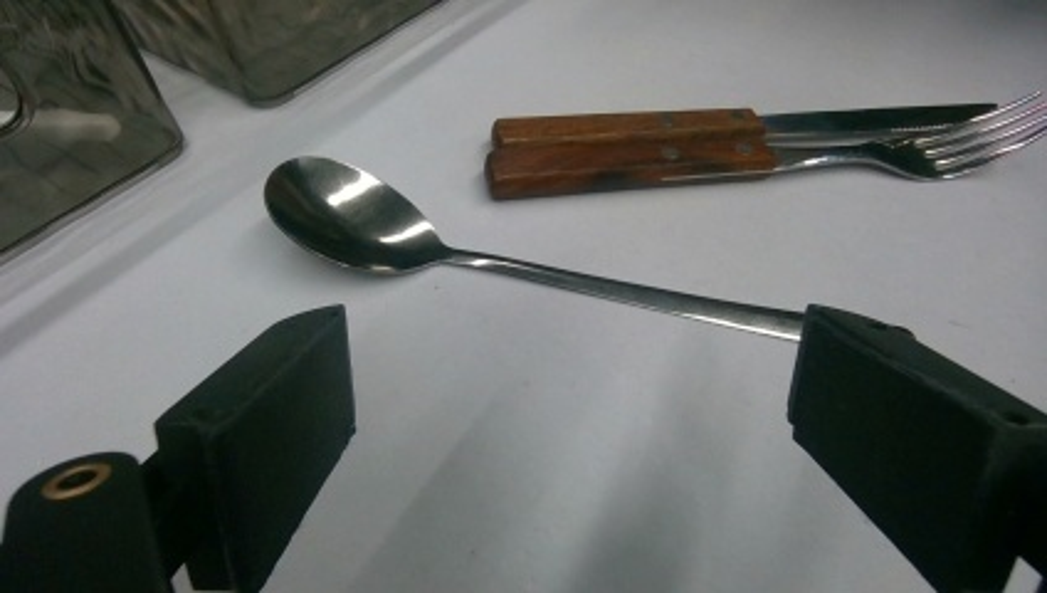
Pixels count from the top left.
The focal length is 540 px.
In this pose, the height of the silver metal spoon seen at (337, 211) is 2.0 centimeters.
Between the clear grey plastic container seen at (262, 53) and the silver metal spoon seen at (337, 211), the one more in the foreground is the silver metal spoon.
